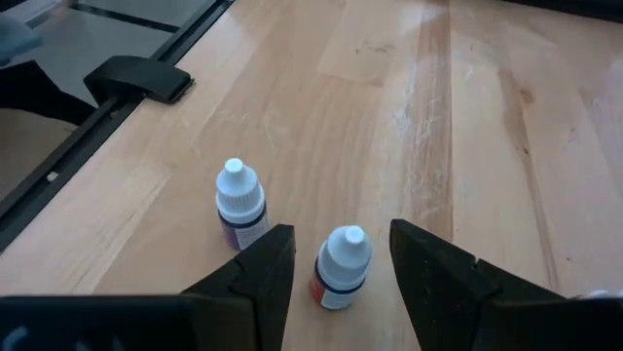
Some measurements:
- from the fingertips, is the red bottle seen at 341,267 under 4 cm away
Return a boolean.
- True
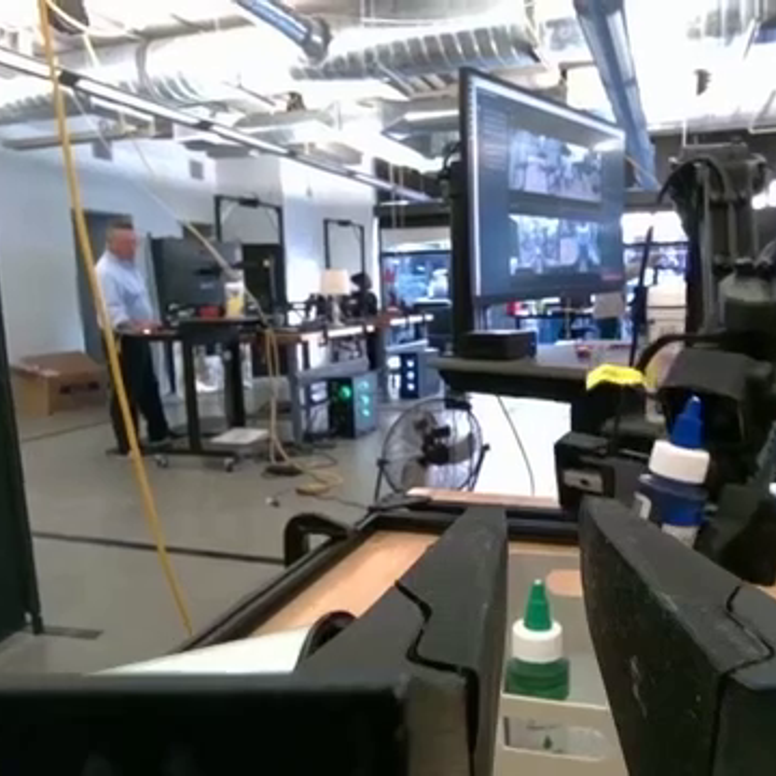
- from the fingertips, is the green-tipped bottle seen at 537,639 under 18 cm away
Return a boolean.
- False
